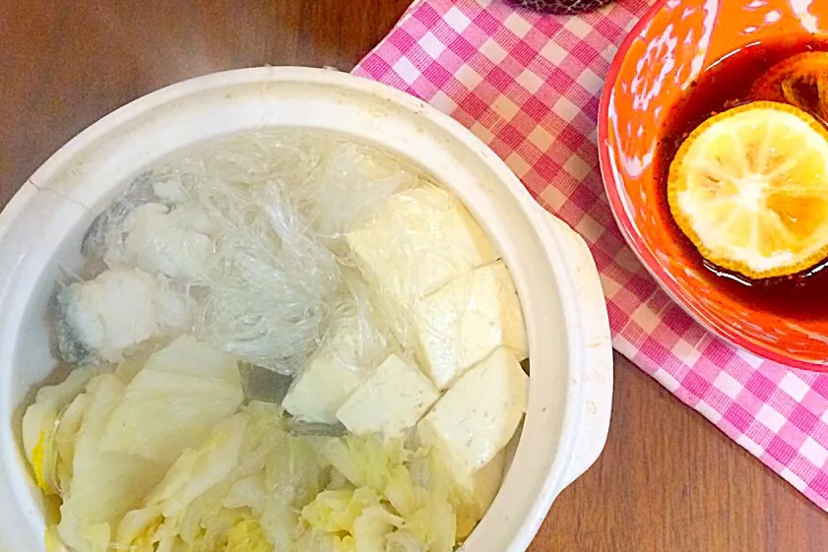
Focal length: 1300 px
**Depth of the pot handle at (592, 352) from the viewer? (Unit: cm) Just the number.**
39.8

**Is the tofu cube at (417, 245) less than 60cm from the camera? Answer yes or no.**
Yes

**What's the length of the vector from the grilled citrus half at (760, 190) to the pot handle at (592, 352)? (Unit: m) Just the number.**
0.087

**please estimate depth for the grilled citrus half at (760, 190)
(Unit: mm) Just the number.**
435

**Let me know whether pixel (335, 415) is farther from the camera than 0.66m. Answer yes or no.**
No

